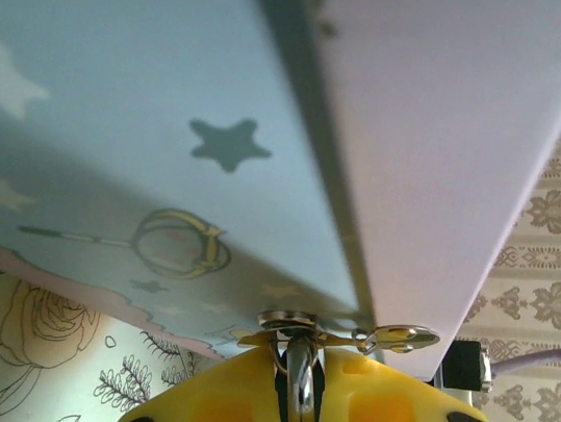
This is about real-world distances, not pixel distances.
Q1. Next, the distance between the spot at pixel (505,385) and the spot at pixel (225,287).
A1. Around 25.7 inches

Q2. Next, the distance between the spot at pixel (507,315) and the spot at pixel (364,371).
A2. Around 24.6 inches

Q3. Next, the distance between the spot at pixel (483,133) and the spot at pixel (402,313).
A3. Around 1.9 inches

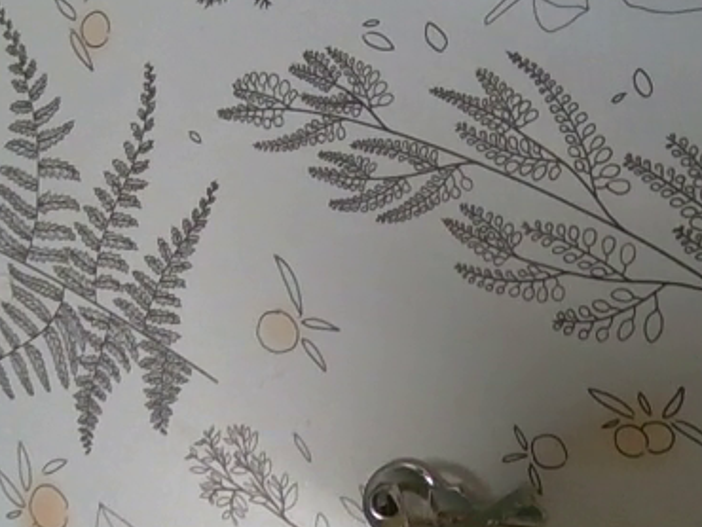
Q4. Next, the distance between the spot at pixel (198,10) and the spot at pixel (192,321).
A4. Around 2.3 inches

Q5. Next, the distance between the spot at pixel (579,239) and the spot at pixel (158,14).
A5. Around 3.6 inches

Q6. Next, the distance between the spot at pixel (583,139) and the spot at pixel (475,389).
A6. Around 1.7 inches

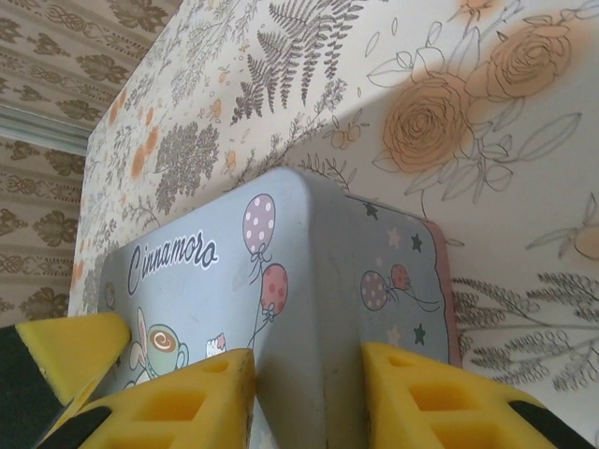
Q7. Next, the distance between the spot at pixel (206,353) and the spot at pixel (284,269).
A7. Around 1.7 inches

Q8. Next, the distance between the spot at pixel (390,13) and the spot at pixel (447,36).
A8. Around 1.5 inches

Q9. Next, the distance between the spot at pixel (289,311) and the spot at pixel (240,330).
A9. Around 0.8 inches

